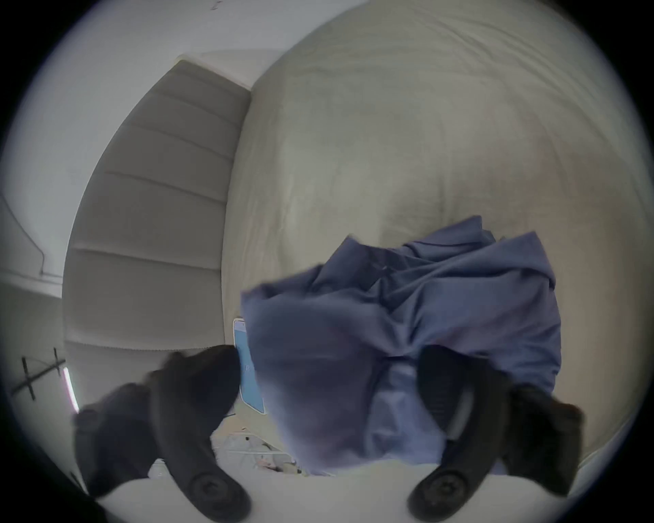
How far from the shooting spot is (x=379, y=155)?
172 millimetres

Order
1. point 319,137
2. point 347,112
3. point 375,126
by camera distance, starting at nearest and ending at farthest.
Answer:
point 375,126 → point 347,112 → point 319,137

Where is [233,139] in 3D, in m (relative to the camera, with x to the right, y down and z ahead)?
(-0.258, -0.338, 0.425)

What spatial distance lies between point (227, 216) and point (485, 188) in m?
0.403

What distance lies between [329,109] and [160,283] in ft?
1.304

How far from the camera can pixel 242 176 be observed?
33.6 cm

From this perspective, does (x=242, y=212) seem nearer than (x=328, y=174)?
No

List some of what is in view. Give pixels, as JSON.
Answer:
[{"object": "shirt", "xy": [442, 294]}, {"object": "phone", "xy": [248, 364]}]

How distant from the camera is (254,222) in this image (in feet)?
0.935

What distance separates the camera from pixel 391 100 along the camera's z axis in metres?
0.164

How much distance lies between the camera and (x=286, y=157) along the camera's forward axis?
0.258 meters

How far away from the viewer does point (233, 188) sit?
1.153ft

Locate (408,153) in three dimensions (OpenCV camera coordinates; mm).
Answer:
(77, -103, 154)

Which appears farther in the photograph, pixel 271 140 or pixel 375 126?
pixel 271 140

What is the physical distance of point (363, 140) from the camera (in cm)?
18.4

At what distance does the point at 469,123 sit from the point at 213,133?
0.546 metres

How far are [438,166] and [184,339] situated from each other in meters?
0.456

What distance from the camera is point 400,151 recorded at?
159 mm
